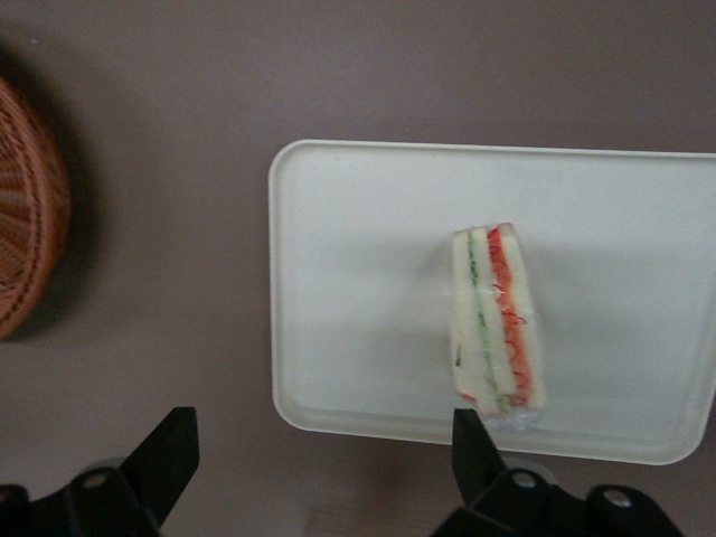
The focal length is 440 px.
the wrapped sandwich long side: 0.149 m
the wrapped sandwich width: 0.060 m
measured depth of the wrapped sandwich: 0.304 m
